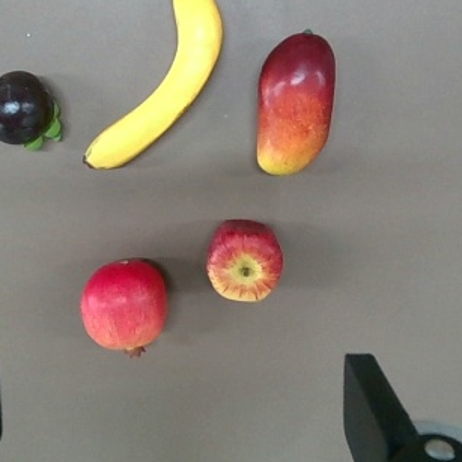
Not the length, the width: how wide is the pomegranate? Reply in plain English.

roughly 2.9 in

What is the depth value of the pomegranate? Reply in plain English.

I'd say 19.5 in.

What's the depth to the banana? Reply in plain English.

19.5 in, roughly.

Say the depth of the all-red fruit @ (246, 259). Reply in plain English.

It's 19.1 in away.

